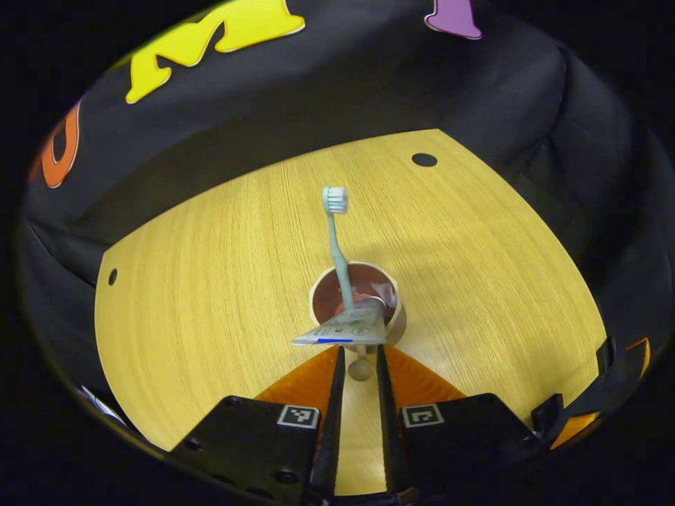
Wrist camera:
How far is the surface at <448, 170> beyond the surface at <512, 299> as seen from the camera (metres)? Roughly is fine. 0.16 m
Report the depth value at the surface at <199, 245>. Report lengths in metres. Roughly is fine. 0.38 m
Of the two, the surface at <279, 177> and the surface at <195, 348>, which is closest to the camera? The surface at <195, 348>
